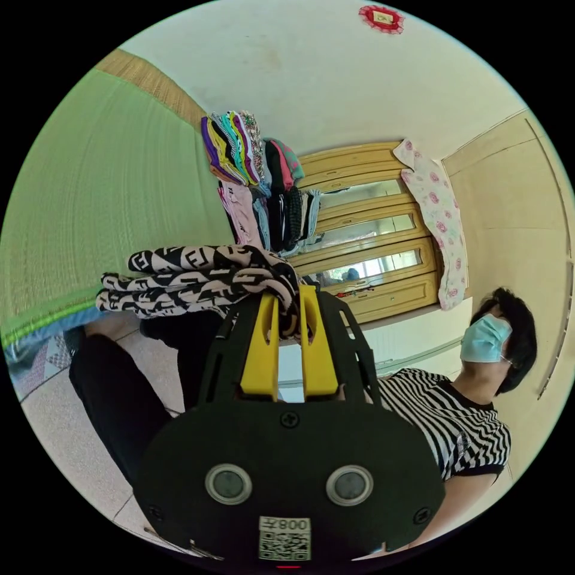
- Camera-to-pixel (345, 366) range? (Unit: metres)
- 0.07 m
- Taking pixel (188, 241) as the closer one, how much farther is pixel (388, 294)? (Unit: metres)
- 1.42 m
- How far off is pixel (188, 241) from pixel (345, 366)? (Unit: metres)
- 0.75 m
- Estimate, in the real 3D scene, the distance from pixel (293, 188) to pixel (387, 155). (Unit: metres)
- 1.51 m
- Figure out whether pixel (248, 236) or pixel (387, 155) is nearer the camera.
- pixel (248, 236)
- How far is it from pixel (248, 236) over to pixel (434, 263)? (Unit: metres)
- 2.48 m
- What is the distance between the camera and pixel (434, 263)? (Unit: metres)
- 1.87 m
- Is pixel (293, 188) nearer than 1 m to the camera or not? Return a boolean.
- false
